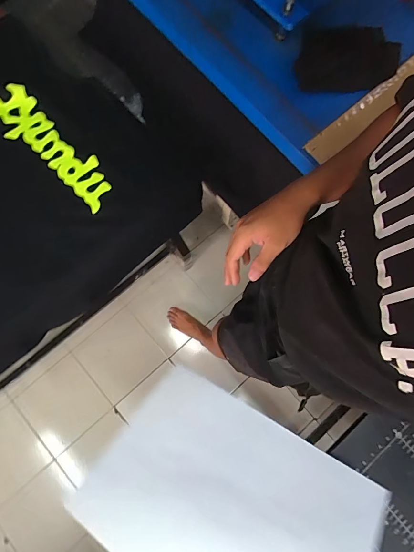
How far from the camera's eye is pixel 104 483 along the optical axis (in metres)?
0.514

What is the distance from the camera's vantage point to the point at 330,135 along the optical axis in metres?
0.549

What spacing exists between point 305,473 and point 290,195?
455 mm

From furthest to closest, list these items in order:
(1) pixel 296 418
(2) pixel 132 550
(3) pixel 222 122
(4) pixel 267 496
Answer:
(1) pixel 296 418, (3) pixel 222 122, (4) pixel 267 496, (2) pixel 132 550

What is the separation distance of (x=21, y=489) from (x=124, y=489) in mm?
1200

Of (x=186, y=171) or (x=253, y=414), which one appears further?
(x=186, y=171)

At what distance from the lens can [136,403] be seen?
1456 mm

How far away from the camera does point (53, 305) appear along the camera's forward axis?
0.675 metres

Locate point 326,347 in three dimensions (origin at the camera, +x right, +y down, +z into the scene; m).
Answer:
(0.141, 0.085, 0.384)

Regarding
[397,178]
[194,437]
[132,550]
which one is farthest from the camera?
[194,437]

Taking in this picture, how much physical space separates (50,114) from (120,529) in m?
0.776

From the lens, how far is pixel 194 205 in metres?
0.741

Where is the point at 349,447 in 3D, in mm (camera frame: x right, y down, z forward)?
(260, 313, 591)

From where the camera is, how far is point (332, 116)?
56.9cm

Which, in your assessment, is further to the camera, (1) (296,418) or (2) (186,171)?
(1) (296,418)

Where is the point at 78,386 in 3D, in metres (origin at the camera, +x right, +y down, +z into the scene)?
(-0.577, 0.498, 1.458)

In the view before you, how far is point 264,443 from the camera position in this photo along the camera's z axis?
1.896ft

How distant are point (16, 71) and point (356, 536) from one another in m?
1.058

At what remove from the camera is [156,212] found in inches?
28.05

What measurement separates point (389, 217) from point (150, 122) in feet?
1.882

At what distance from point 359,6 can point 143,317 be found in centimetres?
131.5

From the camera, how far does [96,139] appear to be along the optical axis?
672 mm

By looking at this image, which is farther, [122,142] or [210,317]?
[210,317]
